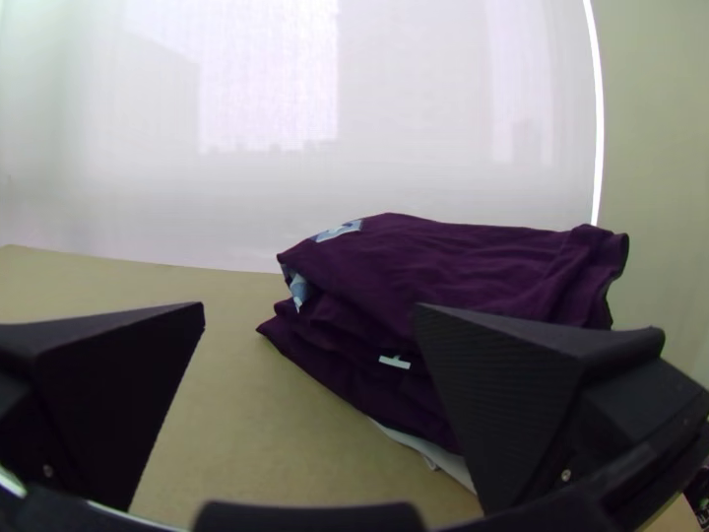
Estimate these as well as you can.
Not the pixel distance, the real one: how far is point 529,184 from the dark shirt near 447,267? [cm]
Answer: Estimated: 51.1 cm.
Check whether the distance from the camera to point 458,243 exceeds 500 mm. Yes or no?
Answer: No.
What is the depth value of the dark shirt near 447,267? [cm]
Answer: The depth is 26.6 cm.
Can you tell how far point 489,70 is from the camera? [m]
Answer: 0.568 m or so.
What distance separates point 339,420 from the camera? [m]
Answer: About 0.260 m from the camera.
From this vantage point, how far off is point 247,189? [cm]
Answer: 65.4 cm from the camera.
